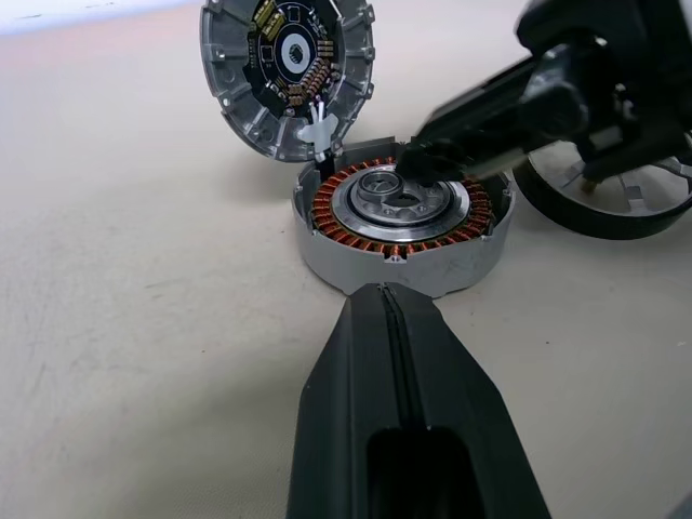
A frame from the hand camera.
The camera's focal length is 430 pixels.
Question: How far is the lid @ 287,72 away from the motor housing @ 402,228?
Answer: approx 8.6 cm

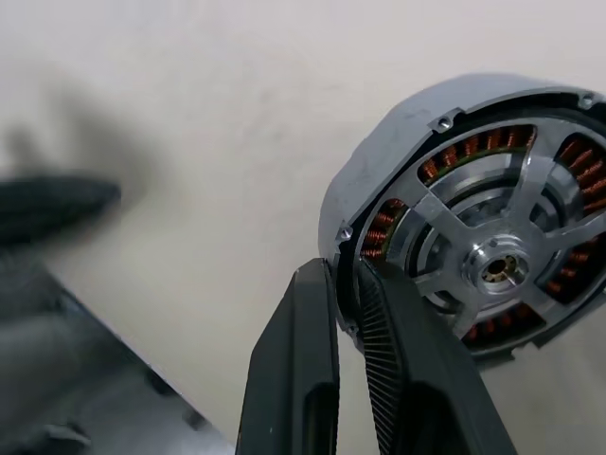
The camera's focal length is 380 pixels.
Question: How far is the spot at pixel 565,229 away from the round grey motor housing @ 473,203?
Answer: approx 2.4 cm

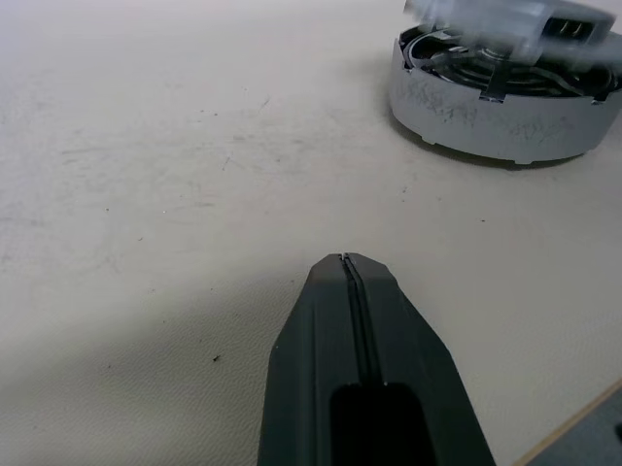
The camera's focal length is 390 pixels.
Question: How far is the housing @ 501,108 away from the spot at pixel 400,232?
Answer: approx 6.0 cm

